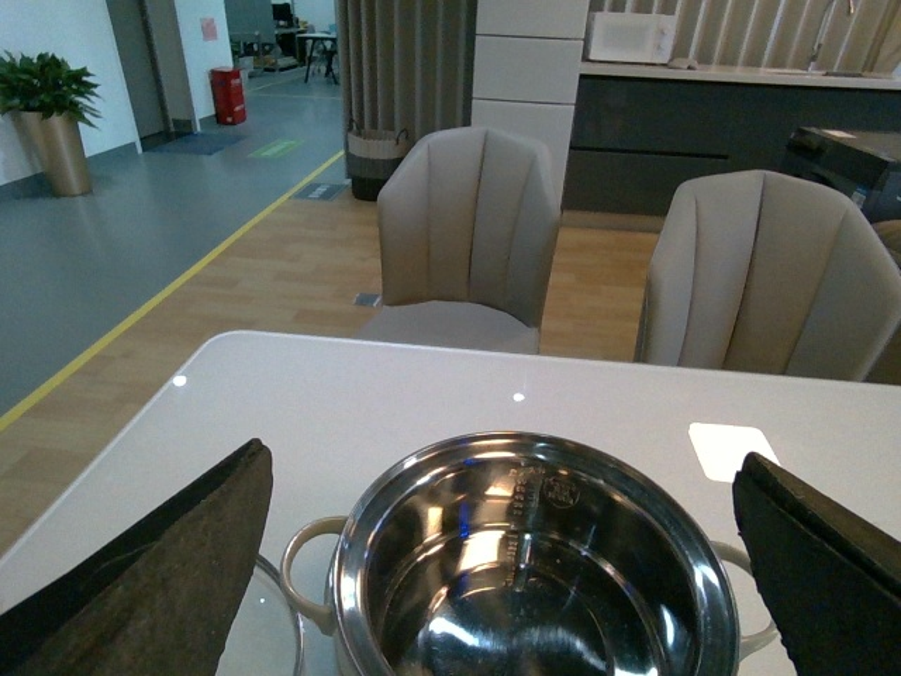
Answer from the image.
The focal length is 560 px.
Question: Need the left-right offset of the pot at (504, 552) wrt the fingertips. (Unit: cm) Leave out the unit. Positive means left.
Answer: -3.5

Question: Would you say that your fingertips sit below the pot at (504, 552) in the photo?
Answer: no

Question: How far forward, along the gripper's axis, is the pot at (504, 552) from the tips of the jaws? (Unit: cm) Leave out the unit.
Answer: 22.1

